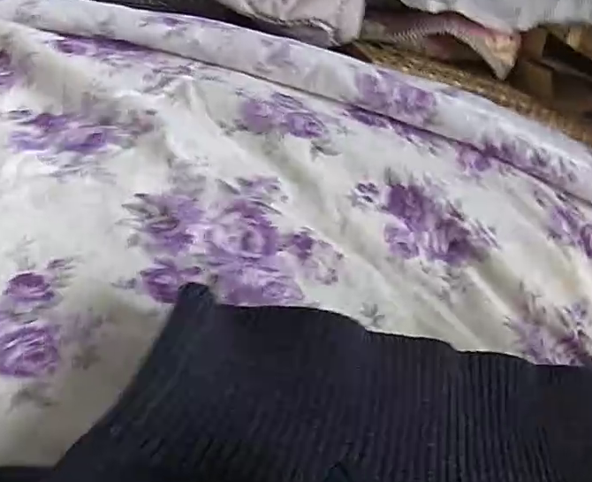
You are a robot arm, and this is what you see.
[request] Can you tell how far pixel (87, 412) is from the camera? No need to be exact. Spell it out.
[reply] One hundred forty millimetres.
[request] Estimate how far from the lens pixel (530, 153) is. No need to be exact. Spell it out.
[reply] Two hundred eighty-two millimetres.
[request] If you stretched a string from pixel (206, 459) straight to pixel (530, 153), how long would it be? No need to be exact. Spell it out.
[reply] Two hundred forty-four millimetres.
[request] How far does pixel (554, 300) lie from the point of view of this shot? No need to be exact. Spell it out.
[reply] Two hundred thirty-four millimetres.
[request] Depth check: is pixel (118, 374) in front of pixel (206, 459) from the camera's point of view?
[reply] Nope.
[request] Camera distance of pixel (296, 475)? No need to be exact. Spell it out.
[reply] One hundred twenty-five millimetres.
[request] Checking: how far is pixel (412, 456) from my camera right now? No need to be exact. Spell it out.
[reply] One hundred thirty-nine millimetres.
